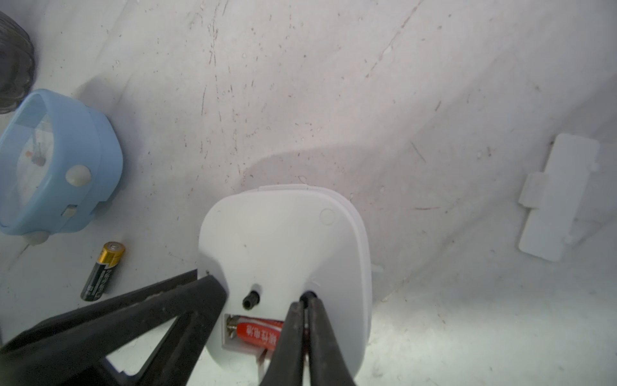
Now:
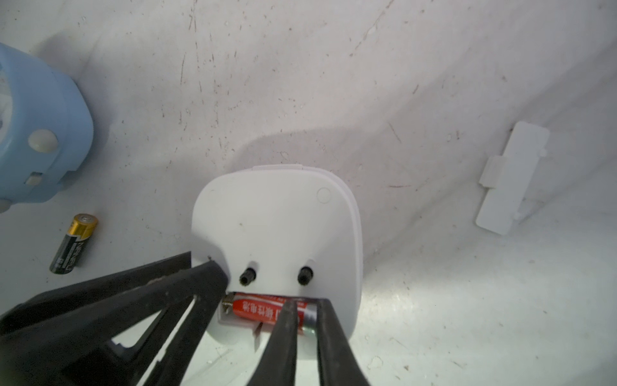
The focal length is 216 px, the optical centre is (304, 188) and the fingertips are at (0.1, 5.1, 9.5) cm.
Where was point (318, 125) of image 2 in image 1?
[336, 148]
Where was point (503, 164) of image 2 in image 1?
[546, 181]
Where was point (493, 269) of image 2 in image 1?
[545, 301]
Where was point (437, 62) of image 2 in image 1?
[459, 76]
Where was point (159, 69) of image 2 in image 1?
[182, 102]
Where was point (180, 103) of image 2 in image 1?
[201, 133]
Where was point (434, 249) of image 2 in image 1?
[471, 278]
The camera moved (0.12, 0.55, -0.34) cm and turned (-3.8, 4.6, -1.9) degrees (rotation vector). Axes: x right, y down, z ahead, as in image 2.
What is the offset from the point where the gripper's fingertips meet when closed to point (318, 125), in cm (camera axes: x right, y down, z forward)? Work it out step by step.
Match in image 1: (336, 148)
Lens distortion: small
With the camera's turn undone = (336, 148) rotated by (3.8, -4.6, 1.9) degrees = (320, 134)
Shift in y = 134 − 125 = 9 px, too small to triangulate
Estimated depth ≈ 14.0 cm
Right of the camera ≈ 0.9 cm
Down from the camera ≈ -3.8 cm
From the fingertips = (right, down, depth) − fingertips = (0.9, -3.8, 14.0) − (0.1, 5.1, 9.5) = (0.8, -8.9, 4.5) cm
Would closing now pinch that exact spot? no
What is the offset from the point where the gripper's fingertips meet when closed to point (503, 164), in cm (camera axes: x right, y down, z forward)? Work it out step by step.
Match in image 1: (546, 181)
Lens distortion: small, but non-square pixels can throw off triangulation
Estimated depth ≈ 11.9 cm
Right of the camera = (x − centre x) × depth ÷ focal length = (503 − 304) × 11.9 ÷ 216 = 11.0 cm
Down from the camera = (y − centre y) × depth ÷ focal length = (164 − 188) × 11.9 ÷ 216 = -1.3 cm
From the fingertips = (right, down, depth) − fingertips = (11.0, -1.3, 11.9) − (0.1, 5.1, 9.5) = (10.9, -6.4, 2.4) cm
Would closing now pinch that exact spot? no
